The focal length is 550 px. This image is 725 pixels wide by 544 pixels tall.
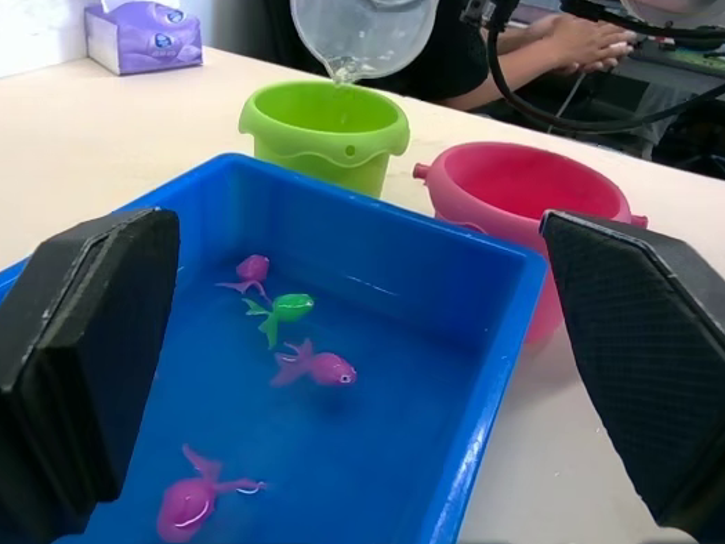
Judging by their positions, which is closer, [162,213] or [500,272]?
[162,213]

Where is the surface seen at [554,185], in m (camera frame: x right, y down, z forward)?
(0.120, -0.055, 0.343)

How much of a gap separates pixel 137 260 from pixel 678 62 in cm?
111.7

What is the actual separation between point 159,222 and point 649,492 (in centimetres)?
7.9

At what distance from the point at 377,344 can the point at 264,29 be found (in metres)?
0.810

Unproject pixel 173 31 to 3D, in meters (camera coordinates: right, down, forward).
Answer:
(-0.242, -0.308, 0.660)

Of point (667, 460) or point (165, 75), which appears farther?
point (165, 75)

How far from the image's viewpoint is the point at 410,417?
25.4 centimetres

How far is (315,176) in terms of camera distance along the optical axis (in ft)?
1.088

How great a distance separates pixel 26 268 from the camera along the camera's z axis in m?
0.064

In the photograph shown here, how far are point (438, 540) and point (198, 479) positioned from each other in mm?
110

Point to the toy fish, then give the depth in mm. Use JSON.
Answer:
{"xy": [315, 365], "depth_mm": 273}

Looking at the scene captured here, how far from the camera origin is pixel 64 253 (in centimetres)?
6.6

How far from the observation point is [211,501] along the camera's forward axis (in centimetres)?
20.3

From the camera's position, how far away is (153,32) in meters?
0.642

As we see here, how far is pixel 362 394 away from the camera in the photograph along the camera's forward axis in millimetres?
262

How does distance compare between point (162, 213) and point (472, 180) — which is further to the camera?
point (472, 180)

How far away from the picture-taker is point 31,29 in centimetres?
62.0
